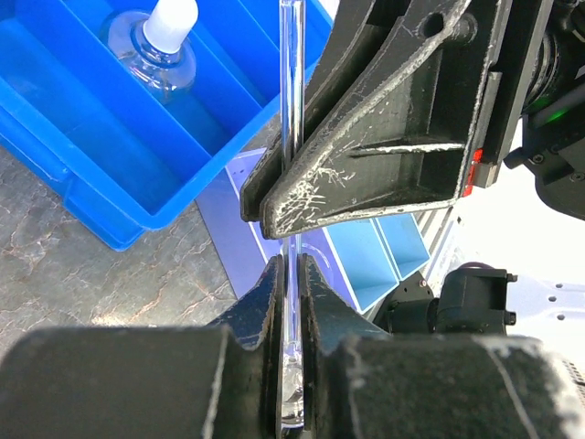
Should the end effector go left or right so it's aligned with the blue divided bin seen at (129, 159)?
Going by the photo, left.

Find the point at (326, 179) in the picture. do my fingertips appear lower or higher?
The fingertips are lower in the picture.

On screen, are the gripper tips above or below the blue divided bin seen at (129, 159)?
The gripper tips appear below the blue divided bin seen at (129, 159) in the image.

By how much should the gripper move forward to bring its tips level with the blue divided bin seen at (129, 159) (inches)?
It's 6.0 inches.

